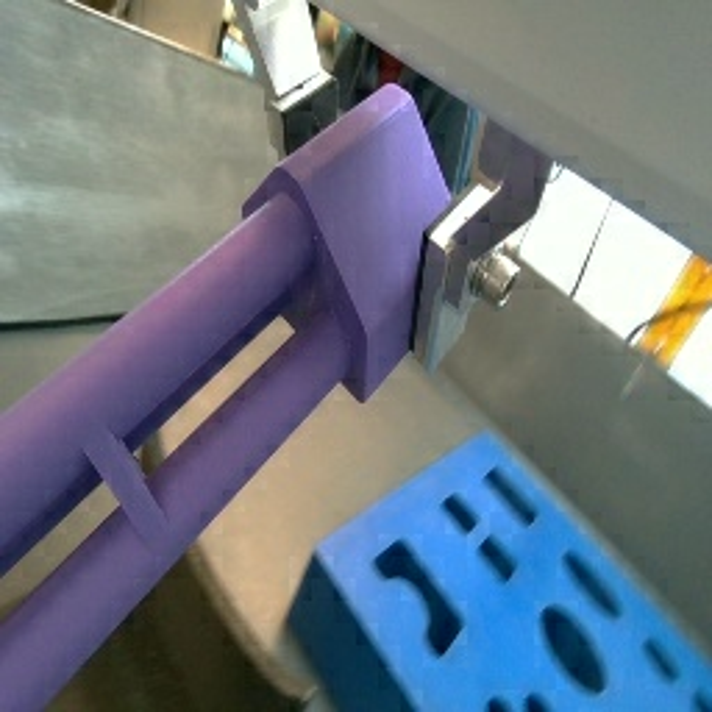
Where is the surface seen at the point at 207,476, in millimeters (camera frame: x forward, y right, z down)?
(147, -48, 31)

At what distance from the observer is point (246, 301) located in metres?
0.150

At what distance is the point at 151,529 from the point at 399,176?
130 millimetres

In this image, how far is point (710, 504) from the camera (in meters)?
0.420

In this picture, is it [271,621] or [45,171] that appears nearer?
[271,621]

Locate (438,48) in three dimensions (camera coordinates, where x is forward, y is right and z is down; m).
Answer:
(0.115, 0.024, -0.062)

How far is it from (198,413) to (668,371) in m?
0.460

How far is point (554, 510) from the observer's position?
1.187 ft

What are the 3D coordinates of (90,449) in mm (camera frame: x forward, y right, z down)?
(126, -76, 21)

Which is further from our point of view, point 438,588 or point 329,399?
point 329,399

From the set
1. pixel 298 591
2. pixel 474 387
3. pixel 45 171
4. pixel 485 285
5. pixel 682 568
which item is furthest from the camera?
pixel 474 387

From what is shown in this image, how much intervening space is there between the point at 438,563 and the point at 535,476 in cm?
28.2

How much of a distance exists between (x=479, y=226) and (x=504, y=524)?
214 millimetres

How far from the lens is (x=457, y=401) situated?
1.763 feet

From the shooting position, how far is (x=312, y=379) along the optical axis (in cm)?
17.0

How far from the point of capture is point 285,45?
0.192m

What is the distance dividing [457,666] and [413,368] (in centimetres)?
34.3

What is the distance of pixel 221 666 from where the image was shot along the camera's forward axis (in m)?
0.182

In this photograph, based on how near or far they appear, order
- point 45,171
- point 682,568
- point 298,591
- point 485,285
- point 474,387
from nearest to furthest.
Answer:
point 485,285
point 298,591
point 45,171
point 682,568
point 474,387

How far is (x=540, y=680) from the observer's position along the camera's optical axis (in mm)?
237

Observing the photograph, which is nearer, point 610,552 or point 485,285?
point 485,285

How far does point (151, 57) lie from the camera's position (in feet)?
1.365

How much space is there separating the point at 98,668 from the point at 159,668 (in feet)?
0.084
